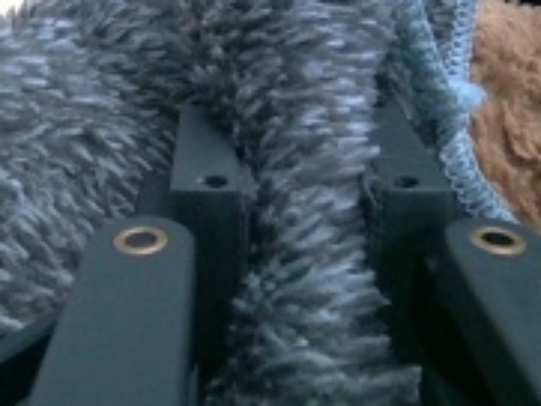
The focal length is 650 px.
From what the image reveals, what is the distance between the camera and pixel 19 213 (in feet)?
0.319

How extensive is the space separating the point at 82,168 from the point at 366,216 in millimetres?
46

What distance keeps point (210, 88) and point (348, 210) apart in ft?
0.100

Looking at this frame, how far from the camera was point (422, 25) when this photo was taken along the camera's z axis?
11.1 cm

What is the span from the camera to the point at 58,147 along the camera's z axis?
10.2 centimetres

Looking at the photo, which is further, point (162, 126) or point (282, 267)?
point (162, 126)

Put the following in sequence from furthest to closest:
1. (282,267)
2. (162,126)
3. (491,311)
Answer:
(162,126) > (282,267) > (491,311)

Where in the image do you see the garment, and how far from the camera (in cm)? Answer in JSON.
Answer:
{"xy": [297, 168], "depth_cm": 9.1}

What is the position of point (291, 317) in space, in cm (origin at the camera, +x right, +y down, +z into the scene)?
(0.3, 1.5, 8.5)

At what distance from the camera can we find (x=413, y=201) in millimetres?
84

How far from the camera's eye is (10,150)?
0.100 m

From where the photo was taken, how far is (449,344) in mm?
78

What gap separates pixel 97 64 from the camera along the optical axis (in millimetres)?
115

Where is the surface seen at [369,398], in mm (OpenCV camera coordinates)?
(12, 24, 81)

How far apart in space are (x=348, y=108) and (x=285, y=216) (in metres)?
0.019

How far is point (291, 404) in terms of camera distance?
0.268 ft

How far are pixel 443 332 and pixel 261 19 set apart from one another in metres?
0.051
